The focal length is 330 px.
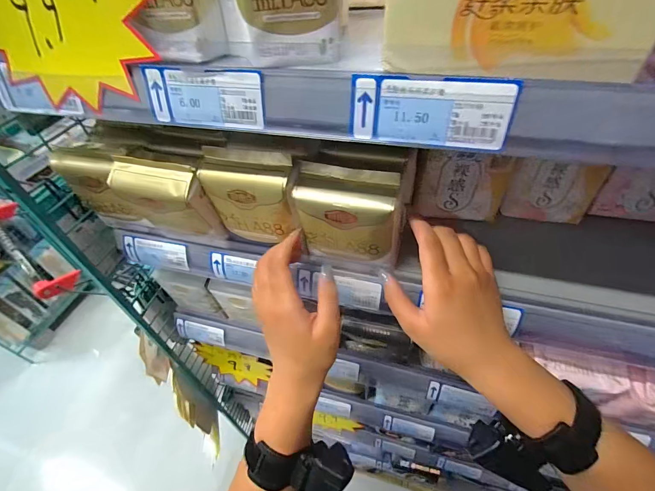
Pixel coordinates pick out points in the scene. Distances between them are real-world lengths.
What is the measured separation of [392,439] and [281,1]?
2.777 feet

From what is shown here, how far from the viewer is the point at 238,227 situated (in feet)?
1.10

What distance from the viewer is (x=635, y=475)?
0.856 feet

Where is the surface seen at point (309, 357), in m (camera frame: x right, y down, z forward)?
(-0.015, 0.095, 0.278)

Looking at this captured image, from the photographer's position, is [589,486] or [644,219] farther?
[644,219]

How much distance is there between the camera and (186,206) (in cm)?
30.3

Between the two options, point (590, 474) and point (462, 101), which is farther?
point (590, 474)

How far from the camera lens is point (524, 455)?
27.9cm

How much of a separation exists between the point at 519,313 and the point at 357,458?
85.9 cm

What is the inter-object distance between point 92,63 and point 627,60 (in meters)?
0.34

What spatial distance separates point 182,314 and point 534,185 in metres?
0.55

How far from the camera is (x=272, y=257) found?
297 mm

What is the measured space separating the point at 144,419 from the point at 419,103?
91.43 inches

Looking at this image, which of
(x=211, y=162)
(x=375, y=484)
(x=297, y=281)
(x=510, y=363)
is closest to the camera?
(x=510, y=363)

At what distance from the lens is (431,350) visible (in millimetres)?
278

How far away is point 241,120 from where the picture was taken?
0.774 ft

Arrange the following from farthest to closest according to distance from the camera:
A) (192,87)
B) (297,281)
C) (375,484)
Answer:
(375,484) > (297,281) > (192,87)

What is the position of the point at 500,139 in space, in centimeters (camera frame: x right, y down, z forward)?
(10.3, -6.3, 19.4)

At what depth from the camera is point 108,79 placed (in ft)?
0.82

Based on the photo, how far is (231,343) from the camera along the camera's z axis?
21.82 inches

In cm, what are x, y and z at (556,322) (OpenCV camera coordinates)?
(24.1, 8.1, 34.4)

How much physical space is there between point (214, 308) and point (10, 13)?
1.296ft

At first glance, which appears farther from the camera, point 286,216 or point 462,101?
point 286,216
